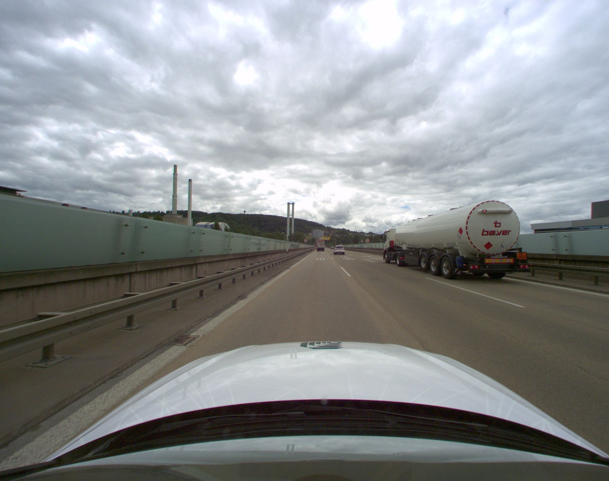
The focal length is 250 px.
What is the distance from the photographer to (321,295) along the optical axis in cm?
789

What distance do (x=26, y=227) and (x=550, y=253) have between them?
17.4m

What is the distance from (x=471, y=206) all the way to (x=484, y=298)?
4894 mm

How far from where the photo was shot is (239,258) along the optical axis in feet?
44.2

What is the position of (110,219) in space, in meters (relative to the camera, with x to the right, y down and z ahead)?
(-3.84, -0.42, 5.28)

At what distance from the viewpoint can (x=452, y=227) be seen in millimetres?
11049

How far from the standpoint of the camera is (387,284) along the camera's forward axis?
9733 mm

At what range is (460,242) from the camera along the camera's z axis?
10710mm

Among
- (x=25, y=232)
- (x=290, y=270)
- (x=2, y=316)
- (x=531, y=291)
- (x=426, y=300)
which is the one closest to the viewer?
(x=2, y=316)

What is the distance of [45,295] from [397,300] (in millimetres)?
7212

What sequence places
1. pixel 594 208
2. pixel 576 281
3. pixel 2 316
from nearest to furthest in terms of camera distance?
1. pixel 2 316
2. pixel 576 281
3. pixel 594 208

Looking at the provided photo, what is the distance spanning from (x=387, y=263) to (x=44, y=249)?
67.8ft

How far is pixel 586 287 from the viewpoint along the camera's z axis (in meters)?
8.06

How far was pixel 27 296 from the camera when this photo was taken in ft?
12.8

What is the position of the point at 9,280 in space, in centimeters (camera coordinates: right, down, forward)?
(-391, 54, 360)

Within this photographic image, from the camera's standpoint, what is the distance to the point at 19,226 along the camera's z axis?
3777mm

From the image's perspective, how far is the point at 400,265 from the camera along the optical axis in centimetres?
1824

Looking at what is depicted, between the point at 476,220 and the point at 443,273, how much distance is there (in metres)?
3.34

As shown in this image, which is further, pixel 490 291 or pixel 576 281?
pixel 576 281

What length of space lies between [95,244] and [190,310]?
221 centimetres

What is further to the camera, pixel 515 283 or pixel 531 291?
pixel 515 283

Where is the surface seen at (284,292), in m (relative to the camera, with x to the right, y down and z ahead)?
(-0.63, 1.71, 8.37)

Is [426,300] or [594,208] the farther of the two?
[594,208]
